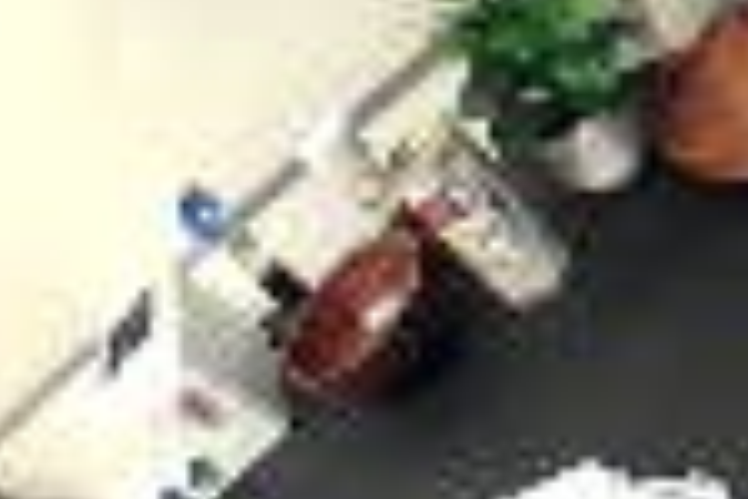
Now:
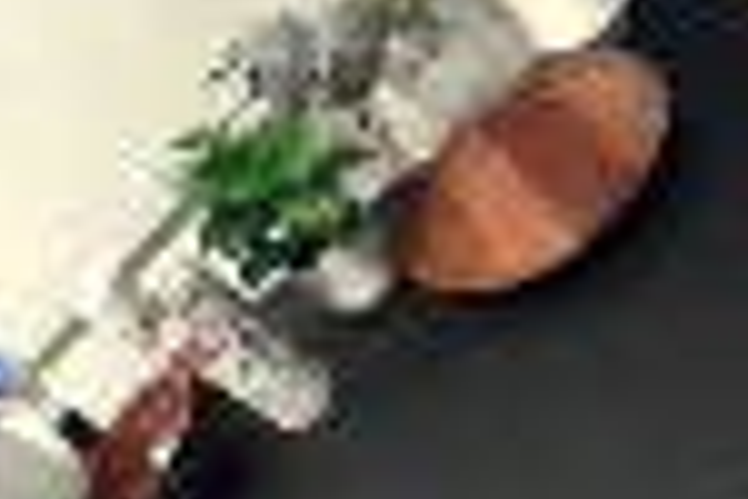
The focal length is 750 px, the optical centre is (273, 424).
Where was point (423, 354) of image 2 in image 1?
[669, 242]
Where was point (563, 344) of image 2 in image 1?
out of view
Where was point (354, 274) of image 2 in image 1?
[604, 150]
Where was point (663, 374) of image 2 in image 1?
out of view
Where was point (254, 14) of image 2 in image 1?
out of view
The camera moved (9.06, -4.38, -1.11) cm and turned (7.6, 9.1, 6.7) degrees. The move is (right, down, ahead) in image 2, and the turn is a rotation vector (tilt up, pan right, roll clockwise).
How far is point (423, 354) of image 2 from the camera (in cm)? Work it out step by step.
Same point in image 1: (669, 242)
Lens distortion: too large to triangulate
Estimated depth ≈ 64.0 cm
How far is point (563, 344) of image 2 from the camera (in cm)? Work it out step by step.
Same point in image 1: out of view, so can't triangulate
Estimated depth ≈ 52.2 cm
